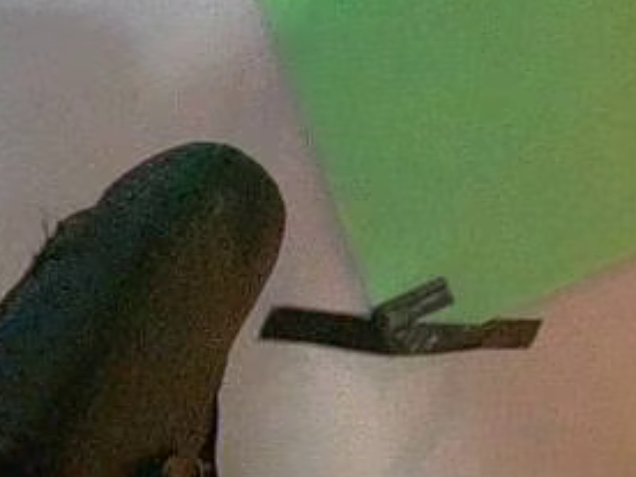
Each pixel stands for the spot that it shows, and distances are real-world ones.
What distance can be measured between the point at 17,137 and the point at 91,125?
0.019 metres

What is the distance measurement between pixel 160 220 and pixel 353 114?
215mm

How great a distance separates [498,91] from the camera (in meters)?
0.304

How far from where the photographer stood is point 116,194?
88 millimetres

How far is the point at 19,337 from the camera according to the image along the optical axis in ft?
0.232

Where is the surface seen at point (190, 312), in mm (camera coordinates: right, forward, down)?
(-10, 83, 6)

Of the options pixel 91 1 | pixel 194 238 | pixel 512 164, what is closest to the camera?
pixel 194 238

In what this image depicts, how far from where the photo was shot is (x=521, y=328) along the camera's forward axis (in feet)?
1.245

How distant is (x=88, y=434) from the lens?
0.068 metres

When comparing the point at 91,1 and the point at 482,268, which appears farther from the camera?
the point at 482,268

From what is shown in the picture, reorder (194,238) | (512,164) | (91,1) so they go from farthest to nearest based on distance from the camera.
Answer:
(512,164)
(91,1)
(194,238)

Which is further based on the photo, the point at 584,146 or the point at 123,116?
the point at 584,146

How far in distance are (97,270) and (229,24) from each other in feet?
0.653

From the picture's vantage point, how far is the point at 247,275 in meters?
0.097

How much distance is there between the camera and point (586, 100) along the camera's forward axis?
31.7 centimetres

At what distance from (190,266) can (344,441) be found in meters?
0.314

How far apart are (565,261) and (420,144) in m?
0.094

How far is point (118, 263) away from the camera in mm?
77

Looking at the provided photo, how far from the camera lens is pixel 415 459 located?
1.343 ft

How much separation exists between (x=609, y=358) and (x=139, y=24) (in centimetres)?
26.0

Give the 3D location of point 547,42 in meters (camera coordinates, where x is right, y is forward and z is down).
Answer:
(0.075, 0.298, -0.064)

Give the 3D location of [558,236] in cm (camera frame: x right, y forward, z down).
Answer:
(9.2, 35.4, -0.1)

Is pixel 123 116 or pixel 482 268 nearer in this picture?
pixel 123 116
